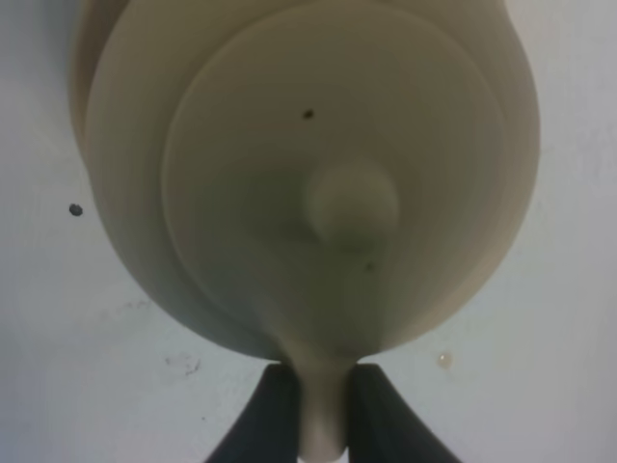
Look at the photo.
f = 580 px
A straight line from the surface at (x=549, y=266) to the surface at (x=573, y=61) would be 7 cm long.
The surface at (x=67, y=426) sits 21 cm from the camera.
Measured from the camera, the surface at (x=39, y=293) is 18 cm away.
